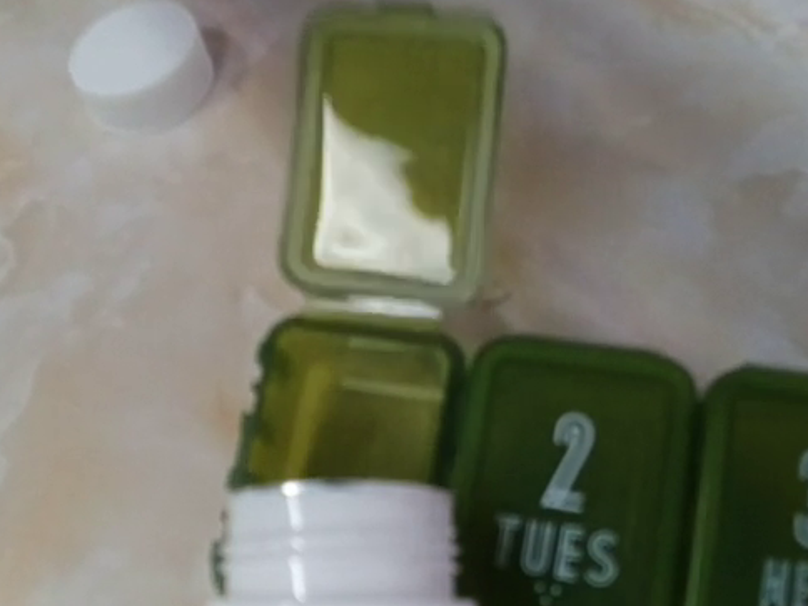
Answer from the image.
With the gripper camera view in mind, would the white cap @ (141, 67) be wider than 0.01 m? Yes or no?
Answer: yes
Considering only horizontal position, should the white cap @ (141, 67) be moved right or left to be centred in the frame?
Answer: right
